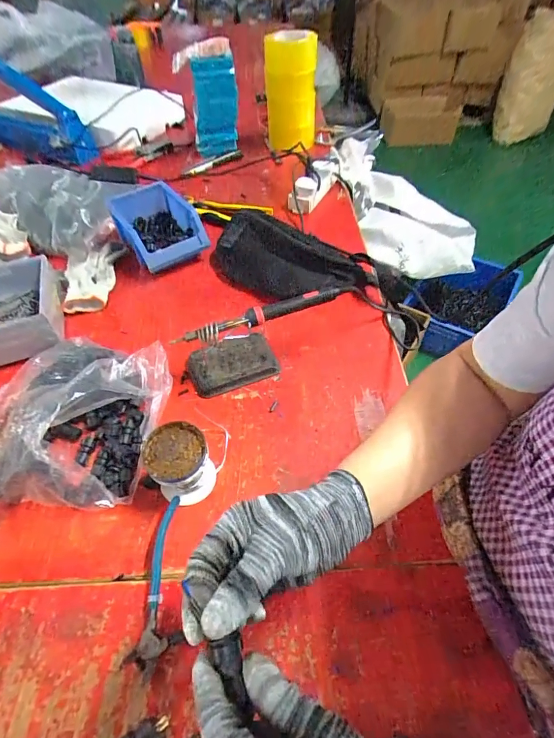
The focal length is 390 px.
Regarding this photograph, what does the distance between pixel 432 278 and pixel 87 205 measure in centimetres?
113.0

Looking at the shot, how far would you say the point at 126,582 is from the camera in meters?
0.394

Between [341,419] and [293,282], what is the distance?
0.242m

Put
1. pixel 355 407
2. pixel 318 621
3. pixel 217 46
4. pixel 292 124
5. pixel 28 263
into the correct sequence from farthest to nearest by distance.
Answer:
pixel 292 124 > pixel 217 46 > pixel 28 263 > pixel 355 407 > pixel 318 621

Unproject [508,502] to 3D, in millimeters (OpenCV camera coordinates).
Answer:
(192, 111, 326)

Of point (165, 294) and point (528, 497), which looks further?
point (165, 294)

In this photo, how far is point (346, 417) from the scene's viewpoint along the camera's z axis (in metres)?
0.514

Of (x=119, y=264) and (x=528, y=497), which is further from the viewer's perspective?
(x=119, y=264)

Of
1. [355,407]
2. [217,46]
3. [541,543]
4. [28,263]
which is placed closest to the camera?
[541,543]

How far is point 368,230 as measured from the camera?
1.283m

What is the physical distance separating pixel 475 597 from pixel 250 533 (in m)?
0.249

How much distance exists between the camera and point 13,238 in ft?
2.353

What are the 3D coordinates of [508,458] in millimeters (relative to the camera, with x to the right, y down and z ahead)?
(218, 84, 368)

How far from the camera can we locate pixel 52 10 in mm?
1244

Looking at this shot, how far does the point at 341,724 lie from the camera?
0.199m

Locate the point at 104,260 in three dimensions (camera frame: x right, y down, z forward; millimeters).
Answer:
(-304, -191, 692)

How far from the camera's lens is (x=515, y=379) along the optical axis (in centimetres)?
32.6

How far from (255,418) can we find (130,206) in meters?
0.516

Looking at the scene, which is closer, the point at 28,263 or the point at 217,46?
the point at 28,263

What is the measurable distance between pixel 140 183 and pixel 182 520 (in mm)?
764

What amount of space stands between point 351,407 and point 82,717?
40.5cm

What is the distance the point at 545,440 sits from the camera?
0.274 m

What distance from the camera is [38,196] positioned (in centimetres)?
74.6
